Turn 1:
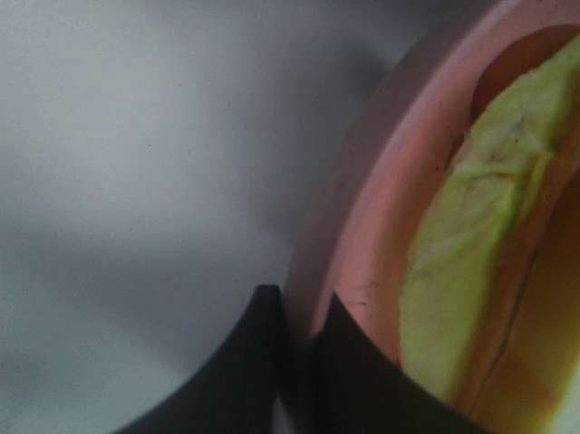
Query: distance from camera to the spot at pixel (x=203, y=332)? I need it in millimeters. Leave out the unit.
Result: 250
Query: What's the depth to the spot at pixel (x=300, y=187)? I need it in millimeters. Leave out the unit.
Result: 252
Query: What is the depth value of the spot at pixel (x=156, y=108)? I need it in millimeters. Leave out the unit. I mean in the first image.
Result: 196
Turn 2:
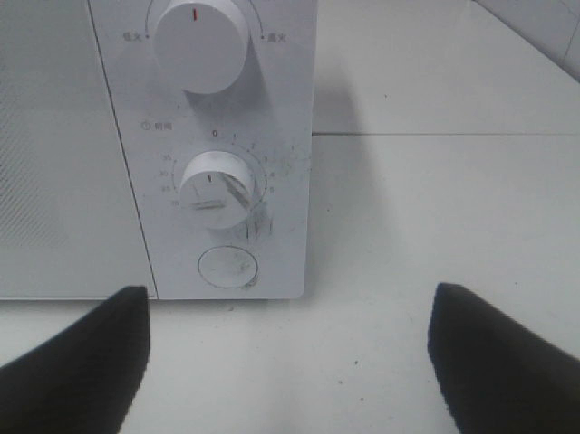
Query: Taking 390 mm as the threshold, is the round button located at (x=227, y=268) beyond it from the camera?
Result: No.
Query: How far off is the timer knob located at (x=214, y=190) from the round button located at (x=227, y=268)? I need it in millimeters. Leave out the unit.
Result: 70
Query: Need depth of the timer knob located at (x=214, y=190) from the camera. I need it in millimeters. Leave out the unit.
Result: 224
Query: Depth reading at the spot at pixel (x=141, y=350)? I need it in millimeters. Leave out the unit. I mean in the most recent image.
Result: 111
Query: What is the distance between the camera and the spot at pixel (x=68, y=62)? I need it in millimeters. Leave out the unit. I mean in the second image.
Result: 201
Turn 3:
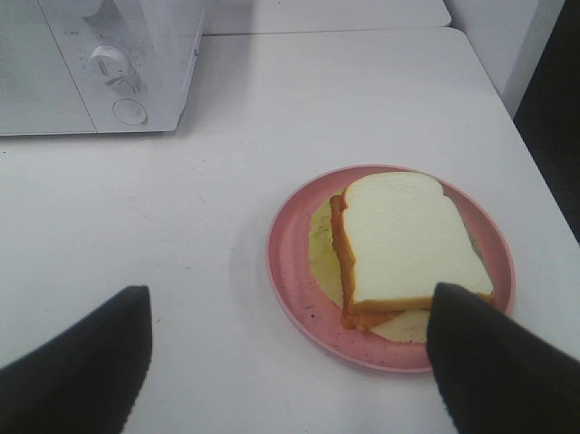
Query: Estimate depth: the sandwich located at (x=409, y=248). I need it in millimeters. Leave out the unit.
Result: 365
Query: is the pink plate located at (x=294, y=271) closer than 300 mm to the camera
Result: No.
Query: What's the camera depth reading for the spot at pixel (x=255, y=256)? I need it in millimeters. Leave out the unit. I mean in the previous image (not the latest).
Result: 272
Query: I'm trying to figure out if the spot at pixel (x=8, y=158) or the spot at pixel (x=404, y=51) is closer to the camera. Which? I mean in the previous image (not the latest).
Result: spot at pixel (x=8, y=158)
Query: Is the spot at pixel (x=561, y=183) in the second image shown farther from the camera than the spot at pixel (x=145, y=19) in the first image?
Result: Yes.
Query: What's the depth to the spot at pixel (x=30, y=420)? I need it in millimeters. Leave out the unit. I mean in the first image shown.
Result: 212
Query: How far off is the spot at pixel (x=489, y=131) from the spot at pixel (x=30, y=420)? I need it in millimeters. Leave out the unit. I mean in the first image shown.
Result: 231
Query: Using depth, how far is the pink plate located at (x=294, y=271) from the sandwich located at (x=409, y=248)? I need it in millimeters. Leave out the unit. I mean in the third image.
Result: 104
